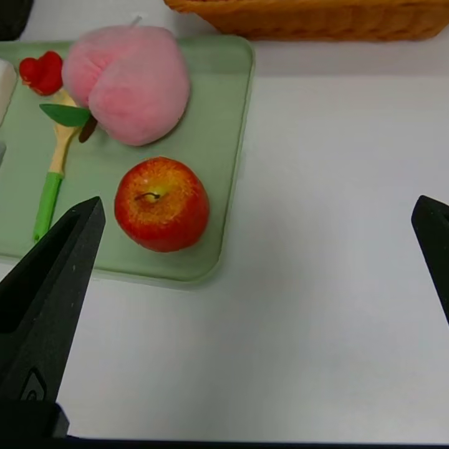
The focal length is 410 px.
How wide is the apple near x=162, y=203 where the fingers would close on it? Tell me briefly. 79 millimeters or so.
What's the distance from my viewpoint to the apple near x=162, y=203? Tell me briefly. It's about 318 millimeters away.
